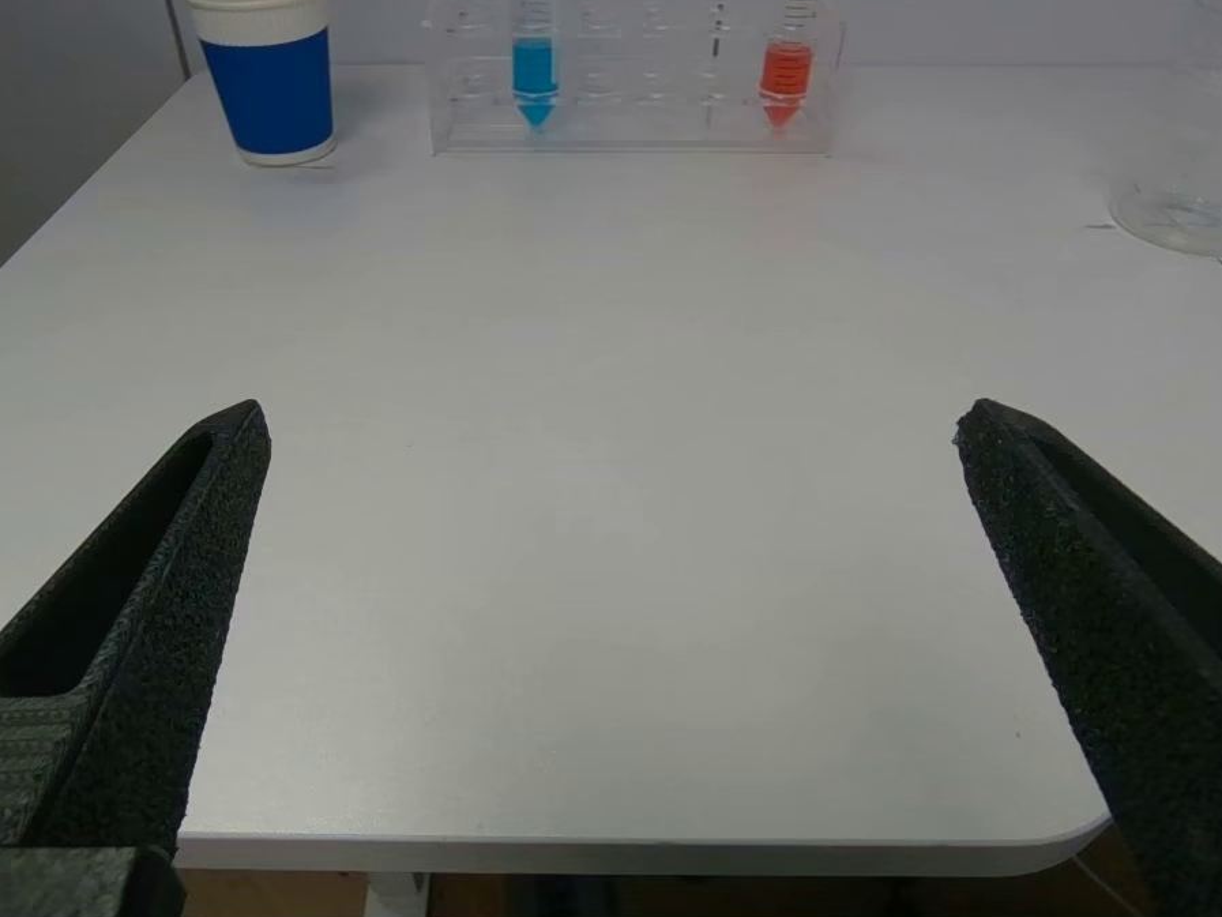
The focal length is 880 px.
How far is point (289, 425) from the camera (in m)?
0.34
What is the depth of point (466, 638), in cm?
26.7
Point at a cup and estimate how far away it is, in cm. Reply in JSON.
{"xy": [279, 106], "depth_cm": 49.9}
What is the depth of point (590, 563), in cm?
28.9
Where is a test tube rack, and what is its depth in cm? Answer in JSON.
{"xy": [661, 56], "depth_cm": 58.2}
